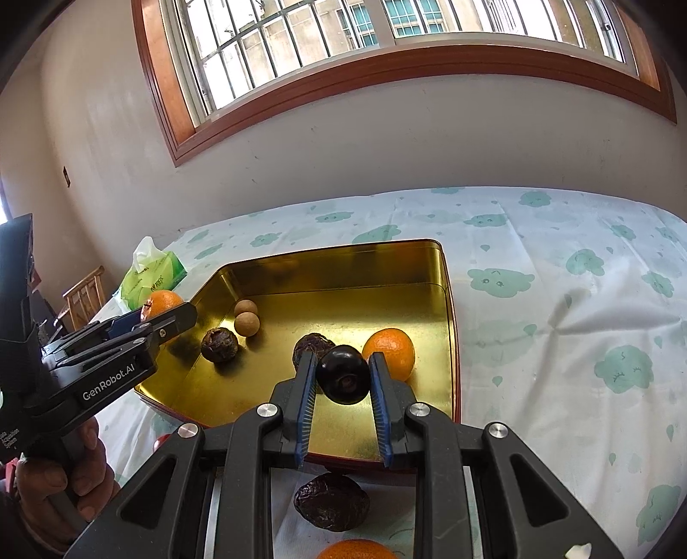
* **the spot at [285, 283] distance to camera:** 280 millimeters
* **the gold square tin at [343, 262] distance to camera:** 247 millimeters
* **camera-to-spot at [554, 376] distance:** 131 millimeters
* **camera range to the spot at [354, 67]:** 401 millimeters
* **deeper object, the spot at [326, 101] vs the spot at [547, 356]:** the spot at [326, 101]
